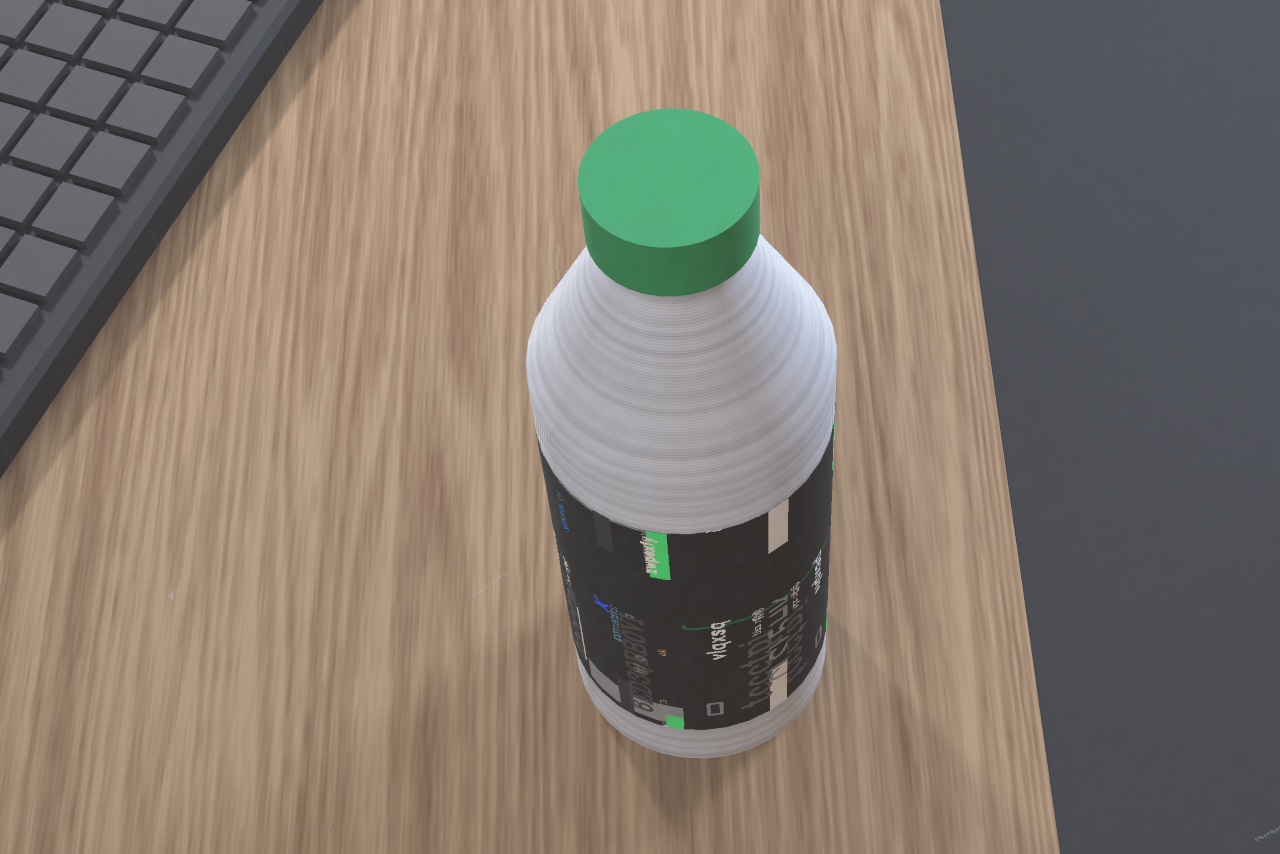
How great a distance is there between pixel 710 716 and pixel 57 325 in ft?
0.66

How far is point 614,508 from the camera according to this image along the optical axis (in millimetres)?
373

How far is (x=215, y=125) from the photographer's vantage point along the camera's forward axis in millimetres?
556

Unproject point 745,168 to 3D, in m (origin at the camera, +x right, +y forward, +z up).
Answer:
(0.017, 0.335, 0.043)

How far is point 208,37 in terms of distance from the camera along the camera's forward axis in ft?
1.86

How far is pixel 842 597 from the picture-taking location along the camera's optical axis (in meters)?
0.48

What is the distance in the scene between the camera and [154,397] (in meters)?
0.52

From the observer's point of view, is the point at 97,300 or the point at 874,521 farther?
the point at 97,300

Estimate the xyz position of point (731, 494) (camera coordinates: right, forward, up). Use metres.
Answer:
(0.016, 0.366, -0.012)

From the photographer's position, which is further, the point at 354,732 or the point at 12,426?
the point at 12,426

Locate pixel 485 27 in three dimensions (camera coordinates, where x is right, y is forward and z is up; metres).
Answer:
(-0.045, 0.587, 0.115)

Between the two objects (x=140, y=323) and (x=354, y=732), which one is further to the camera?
(x=140, y=323)

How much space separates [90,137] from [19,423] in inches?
3.53

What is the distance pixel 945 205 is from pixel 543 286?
0.358 ft

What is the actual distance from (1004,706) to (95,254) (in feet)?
0.85

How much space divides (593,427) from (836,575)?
0.448 feet

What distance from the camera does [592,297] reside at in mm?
351

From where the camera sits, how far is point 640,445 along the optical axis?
1.174 feet

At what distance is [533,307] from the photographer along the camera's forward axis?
530mm

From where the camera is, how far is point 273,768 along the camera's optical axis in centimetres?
46.1

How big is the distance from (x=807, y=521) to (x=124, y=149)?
24.7cm
